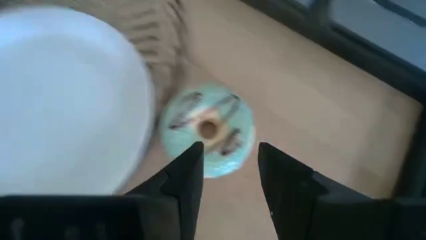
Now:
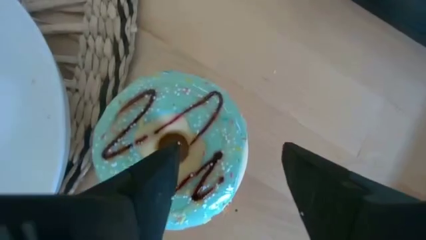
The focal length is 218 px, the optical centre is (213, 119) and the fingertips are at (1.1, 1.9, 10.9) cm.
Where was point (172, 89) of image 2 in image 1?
[211, 92]
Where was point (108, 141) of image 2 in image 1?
[172, 118]
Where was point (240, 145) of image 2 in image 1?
[249, 125]
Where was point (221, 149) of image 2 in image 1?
[238, 127]
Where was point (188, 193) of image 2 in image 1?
[218, 150]
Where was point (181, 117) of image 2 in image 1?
[216, 108]
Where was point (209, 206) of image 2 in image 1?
[230, 161]
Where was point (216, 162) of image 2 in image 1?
[235, 134]
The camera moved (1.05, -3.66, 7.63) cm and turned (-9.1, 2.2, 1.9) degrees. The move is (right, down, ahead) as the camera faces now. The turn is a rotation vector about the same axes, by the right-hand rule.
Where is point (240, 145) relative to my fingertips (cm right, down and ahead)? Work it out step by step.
In image 1: (249, 125)
Lens distortion: small
With the camera's turn undone = (249, 125) rotated by (9.1, -2.2, -1.9) degrees = (240, 89)
Parallax in y = 89 − 145 = -56 px
Pixels from centre = 89 − 119 = -30 px
Depth = (focal length × move down − pixels from centre × move ahead) ÷ parallax = (218 × (-3.66) − (-30) × 7.63) ÷ (-56) = (-797.88 − (-228.9)) ÷ (-56) = -568.98 ÷ (-56) = 10.2 cm
Right of the camera = (x − centre x) × depth ÷ focal length = (240 − 213) × 10.2 ÷ 218 = 1.3 cm
Down from the camera = (y − centre y) × depth ÷ focal length = (145 − 119) × 10.2 ÷ 218 = 1.2 cm
Offset = (right, down, depth) − fingertips = (1.3, 1.2, 10.2) − (1.1, 1.9, 10.9) = (0.2, -0.7, -0.7) cm
Between the fingers? yes
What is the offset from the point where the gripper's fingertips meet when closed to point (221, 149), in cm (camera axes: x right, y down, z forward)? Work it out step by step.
In image 1: (238, 127)
Lens distortion: small
With the camera's turn undone = (238, 127) rotated by (9.1, -2.2, -1.9) degrees = (229, 92)
Parallax in y = 92 − 149 = -57 px
Pixels from centre = 92 − 119 = -27 px
Depth = (focal length × move down − pixels from centre × move ahead) ÷ parallax = (218 × (-3.66) − (-27) × 7.63) ÷ (-57) = (-797.88 − (-206.01)) ÷ (-57) = -591.87 ÷ (-57) = 10.4 cm
Right of the camera = (x − centre x) × depth ÷ focal length = (221 − 213) × 10.4 ÷ 218 = 0.4 cm
Down from the camera = (y − centre y) × depth ÷ focal length = (149 − 119) × 10.4 ÷ 218 = 1.4 cm
Offset = (right, down, depth) − fingertips = (0.4, 1.4, 10.4) − (1.1, 1.9, 10.9) = (-0.7, -0.5, -0.5) cm
Between the fingers? yes
